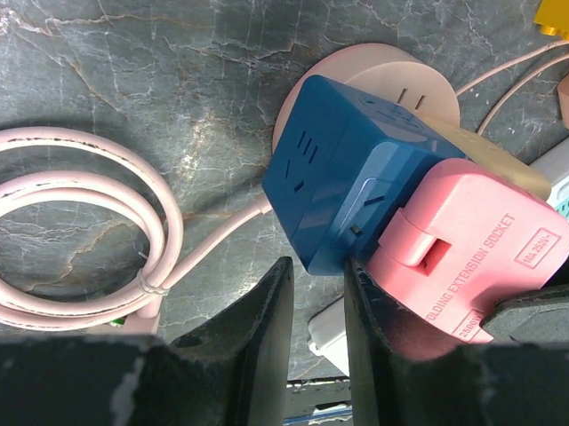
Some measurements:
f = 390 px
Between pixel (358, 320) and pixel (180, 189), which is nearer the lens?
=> pixel (358, 320)
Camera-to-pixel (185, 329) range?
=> around 26.5 cm
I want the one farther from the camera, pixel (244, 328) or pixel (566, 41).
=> pixel (566, 41)
